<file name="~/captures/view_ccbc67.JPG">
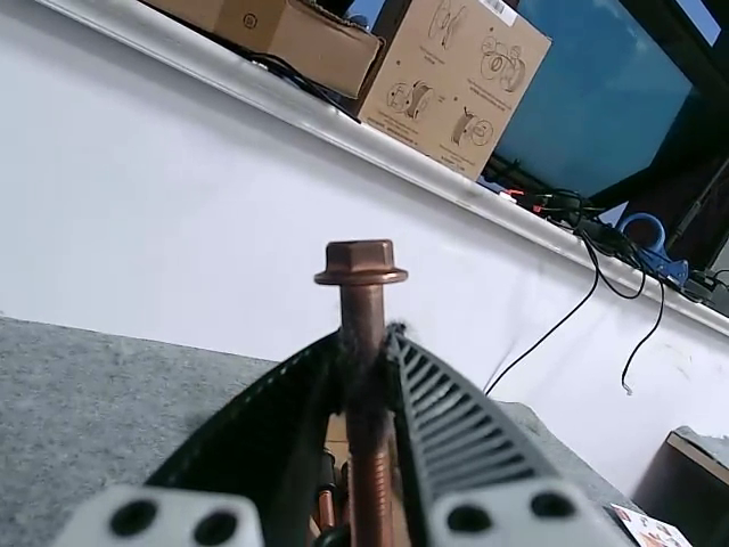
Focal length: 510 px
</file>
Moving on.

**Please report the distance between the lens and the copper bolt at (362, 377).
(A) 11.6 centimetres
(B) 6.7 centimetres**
A

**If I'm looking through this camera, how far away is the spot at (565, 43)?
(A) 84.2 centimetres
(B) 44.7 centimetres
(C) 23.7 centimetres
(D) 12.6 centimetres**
A

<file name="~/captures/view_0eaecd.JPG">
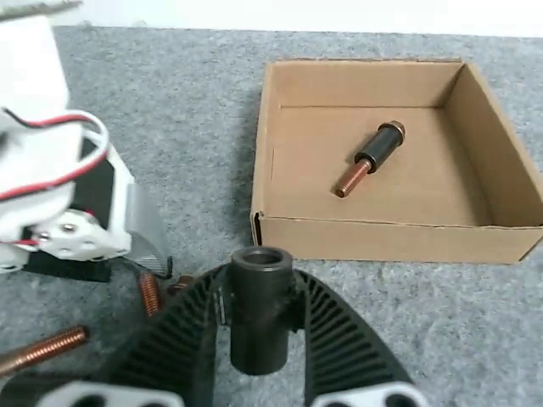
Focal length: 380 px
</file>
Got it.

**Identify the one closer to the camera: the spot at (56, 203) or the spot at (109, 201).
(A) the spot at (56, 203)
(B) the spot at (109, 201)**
A

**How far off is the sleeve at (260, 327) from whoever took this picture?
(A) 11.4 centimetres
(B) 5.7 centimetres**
A

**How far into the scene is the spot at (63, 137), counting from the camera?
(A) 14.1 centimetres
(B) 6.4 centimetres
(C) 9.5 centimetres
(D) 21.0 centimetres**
A

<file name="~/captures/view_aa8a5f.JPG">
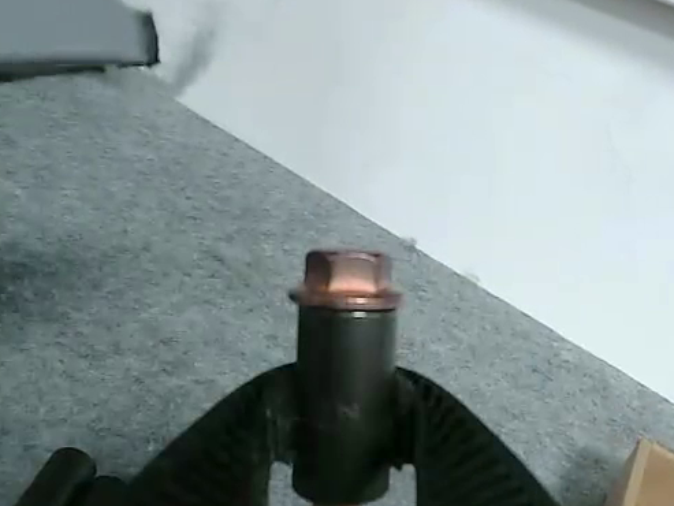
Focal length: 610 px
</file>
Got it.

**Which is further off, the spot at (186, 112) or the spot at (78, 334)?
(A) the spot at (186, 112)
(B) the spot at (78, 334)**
A

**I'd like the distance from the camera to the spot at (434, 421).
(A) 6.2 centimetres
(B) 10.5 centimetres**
B

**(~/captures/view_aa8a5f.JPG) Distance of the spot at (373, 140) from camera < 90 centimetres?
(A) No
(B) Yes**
B

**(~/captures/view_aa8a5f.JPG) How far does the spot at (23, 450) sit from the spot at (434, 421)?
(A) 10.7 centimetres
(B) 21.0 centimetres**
B

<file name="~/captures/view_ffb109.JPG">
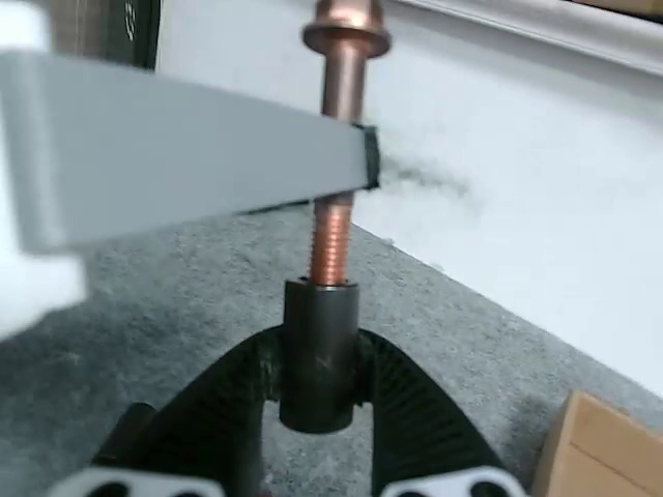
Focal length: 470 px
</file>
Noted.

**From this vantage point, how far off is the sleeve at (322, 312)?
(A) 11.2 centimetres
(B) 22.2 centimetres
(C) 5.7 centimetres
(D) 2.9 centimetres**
A

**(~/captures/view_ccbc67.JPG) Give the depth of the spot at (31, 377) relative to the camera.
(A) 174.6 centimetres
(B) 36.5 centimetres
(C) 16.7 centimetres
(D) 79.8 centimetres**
B

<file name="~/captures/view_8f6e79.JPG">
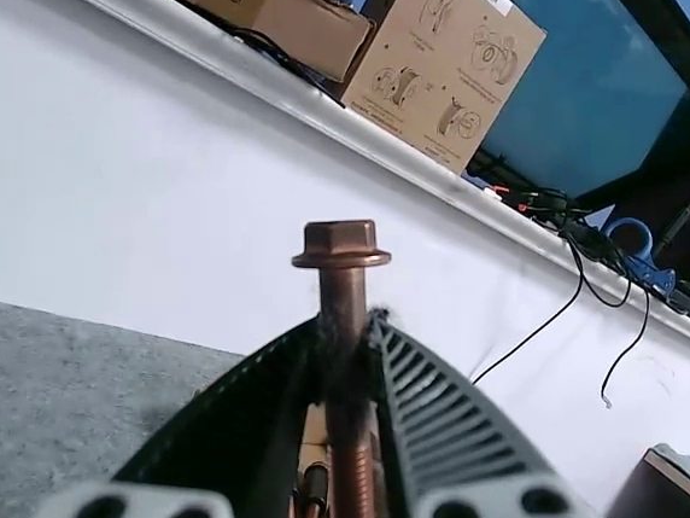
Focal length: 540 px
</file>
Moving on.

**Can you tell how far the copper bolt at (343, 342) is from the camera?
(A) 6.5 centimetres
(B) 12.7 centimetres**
B

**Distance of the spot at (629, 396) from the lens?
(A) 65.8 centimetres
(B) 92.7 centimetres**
B

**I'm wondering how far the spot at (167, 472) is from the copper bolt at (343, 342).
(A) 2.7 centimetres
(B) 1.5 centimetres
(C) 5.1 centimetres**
C

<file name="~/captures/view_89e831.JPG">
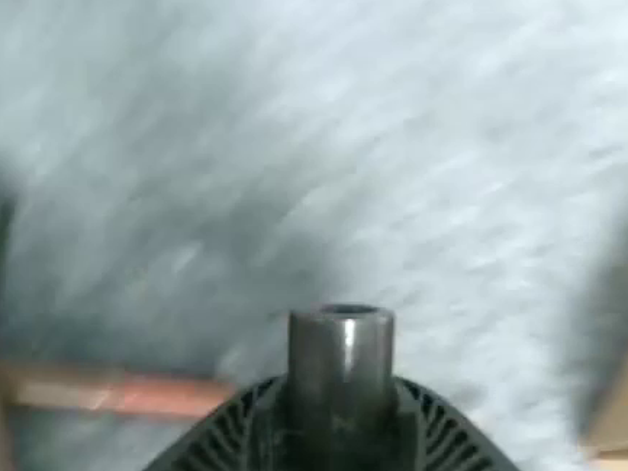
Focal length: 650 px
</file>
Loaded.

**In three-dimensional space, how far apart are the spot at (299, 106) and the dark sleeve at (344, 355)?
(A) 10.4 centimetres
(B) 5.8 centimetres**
A

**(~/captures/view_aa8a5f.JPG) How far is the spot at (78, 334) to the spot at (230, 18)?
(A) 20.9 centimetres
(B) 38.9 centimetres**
B

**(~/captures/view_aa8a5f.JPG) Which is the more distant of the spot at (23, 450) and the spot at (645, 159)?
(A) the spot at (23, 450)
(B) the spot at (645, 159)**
B

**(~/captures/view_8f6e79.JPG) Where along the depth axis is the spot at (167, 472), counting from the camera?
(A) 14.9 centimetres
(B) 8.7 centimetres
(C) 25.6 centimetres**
B

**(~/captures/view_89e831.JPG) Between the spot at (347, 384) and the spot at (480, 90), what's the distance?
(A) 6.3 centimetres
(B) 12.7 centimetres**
B

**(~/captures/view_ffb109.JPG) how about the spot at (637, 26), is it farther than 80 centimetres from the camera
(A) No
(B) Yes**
A

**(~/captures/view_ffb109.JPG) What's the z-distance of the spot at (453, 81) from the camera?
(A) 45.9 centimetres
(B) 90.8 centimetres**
A

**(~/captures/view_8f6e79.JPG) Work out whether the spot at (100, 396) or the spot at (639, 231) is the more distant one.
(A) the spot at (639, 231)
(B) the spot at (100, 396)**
A

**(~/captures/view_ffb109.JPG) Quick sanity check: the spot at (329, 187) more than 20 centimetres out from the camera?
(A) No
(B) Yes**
A

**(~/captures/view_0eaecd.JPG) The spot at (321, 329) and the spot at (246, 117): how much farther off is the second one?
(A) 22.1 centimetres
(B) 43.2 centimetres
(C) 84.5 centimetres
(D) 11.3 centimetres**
A

